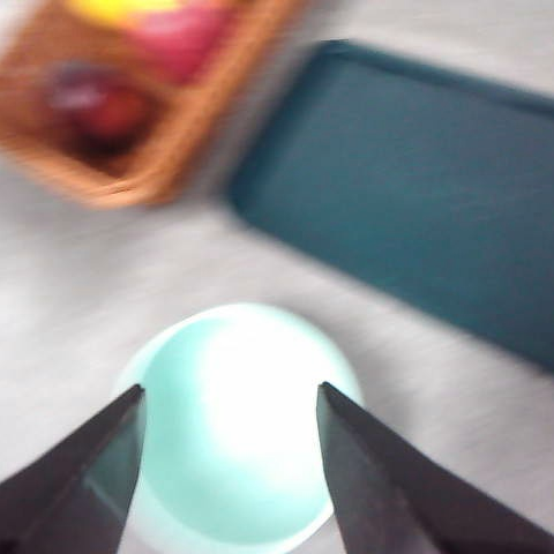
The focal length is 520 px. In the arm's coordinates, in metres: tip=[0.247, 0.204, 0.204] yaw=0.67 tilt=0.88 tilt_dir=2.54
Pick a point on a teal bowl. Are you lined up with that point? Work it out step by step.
Teal bowl: at (231, 484)
Spot straight below the gripper: (338, 477)
Error right in the image ~ -0.059 m
Error up in the image ~ -0.003 m
Image right, in the arm's axes = (cos(yaw), sin(yaw)) = (cos(0.67), sin(0.67)) = (0.784, 0.621)
Image up, in the arm's axes = (-sin(yaw), cos(yaw)) = (-0.621, 0.784)
Move = error right * image right + error up * image up = -0.059 * (0.784, 0.621) + (-0.003) * (-0.621, 0.784) = (-0.044, -0.039) m
New position = tip + move = (0.247, 0.204) + (-0.044, -0.039) = (0.203, 0.165) m
Distance to move = sqrt((-0.044)**2 + (-0.039)**2) = 0.059 m
Lined up (within 0.02 m)? 0.059 >= 0.02, so no
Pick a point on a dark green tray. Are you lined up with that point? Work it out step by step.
Dark green tray: at (435, 184)
Spot straight below the gripper: (338, 477)
Error right in the image ~ 0.074 m
Error up in the image ~ 0.166 m
Image right, in the arm's axes = (cos(yaw), sin(yaw)) = (cos(0.67), sin(0.67)) = (0.784, 0.621)
Image up, in the arm's axes = (-sin(yaw), cos(yaw)) = (-0.621, 0.784)
Move = error right * image right + error up * image up = 0.074 * (0.784, 0.621) + 0.166 * (-0.621, 0.784) = (-0.045, 0.176) m
New position = tip + move = (0.247, 0.204) + (-0.045, 0.176) = (0.202, 0.380) m
Distance to move = sqrt((-0.045)**2 + 0.176**2) = 0.182 m
Lined up (within 0.02 m)? 0.182 >= 0.02, so no
